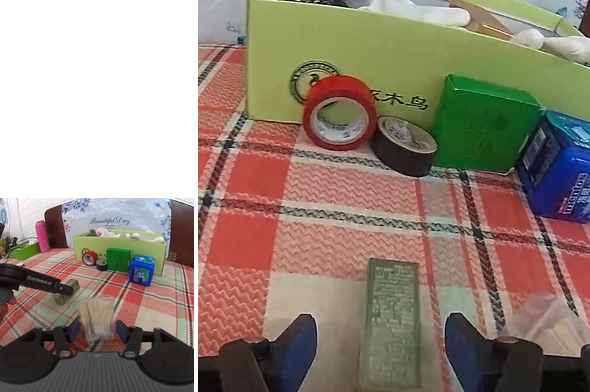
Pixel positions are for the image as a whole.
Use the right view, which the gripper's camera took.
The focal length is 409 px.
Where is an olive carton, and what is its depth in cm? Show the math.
Pixel: (391, 329)
Opposite edges: (362, 330), (421, 333)
Apparent size = sqrt((421 - 362)**2 + (333 - 330)**2) = 59 px
Real size ~ 2.2 cm
Distance from the camera = focal length * real size / apparent size = 409 * 2.2 / 59 = 15.3 cm
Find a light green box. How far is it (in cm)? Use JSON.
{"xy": [431, 71], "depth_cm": 23.8}
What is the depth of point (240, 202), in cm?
20.9
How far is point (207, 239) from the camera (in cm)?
18.9
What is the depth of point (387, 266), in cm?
17.2
